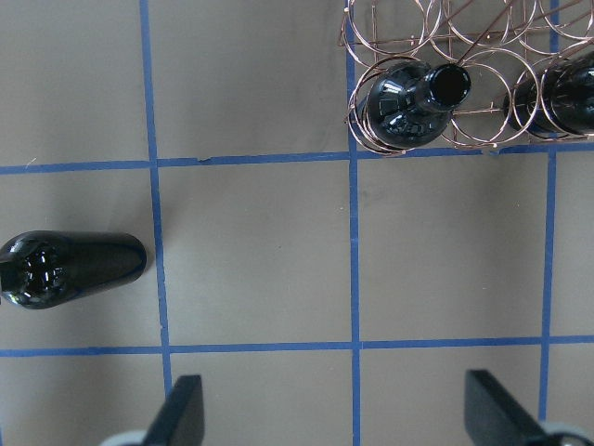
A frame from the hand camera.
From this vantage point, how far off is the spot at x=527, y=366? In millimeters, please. 545mm
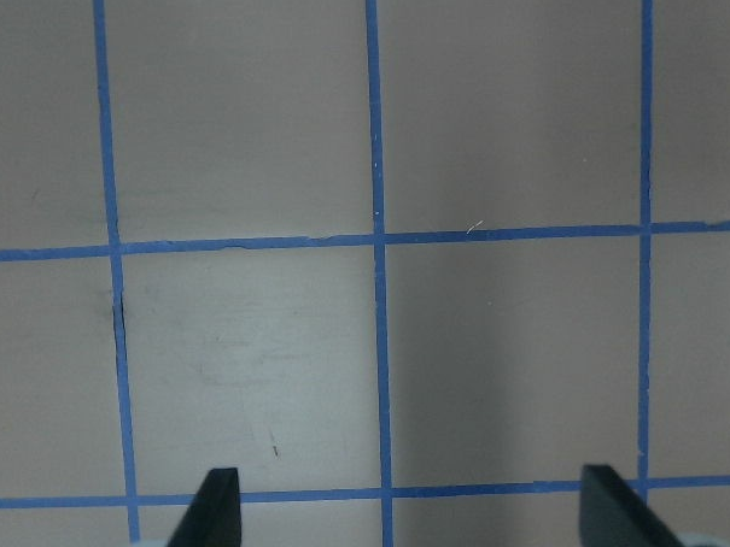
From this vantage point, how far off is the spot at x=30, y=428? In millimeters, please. 522mm
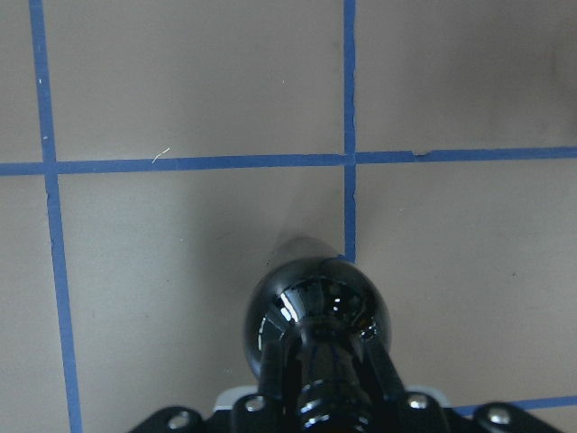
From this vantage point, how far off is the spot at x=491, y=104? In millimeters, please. 358mm
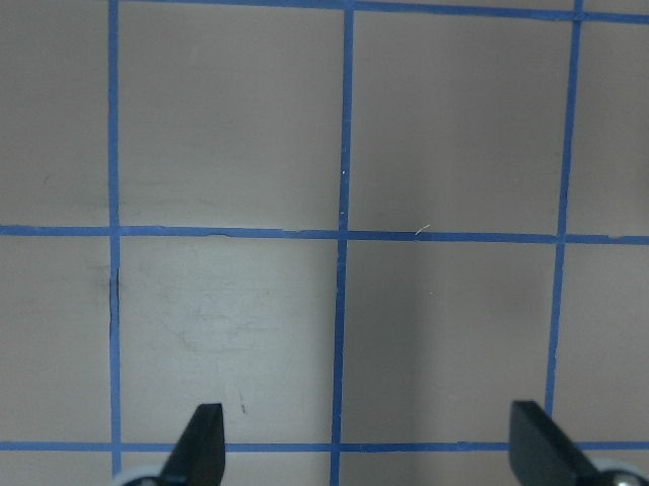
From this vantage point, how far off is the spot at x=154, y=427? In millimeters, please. 516mm
